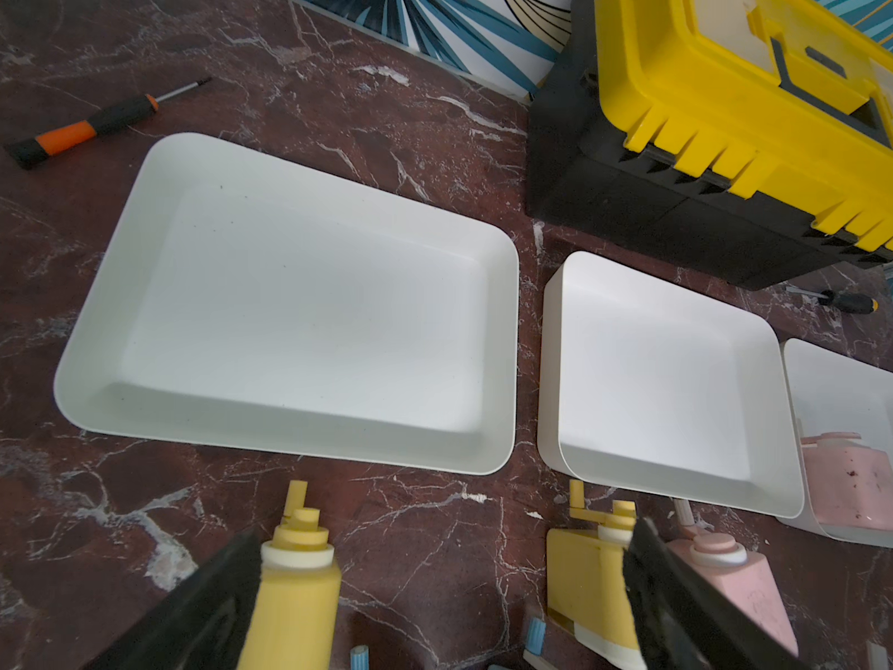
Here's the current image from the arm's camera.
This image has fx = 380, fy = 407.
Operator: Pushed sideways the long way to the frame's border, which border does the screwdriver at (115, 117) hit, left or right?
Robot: Right
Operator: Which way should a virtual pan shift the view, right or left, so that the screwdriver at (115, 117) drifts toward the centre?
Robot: Left
